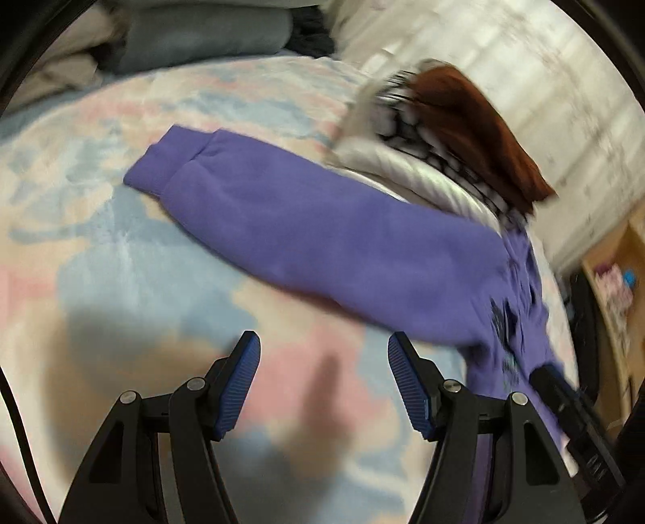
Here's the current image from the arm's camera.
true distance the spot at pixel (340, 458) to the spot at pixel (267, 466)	0.042 m
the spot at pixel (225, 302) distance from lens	0.134 m
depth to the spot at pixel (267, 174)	0.190 m
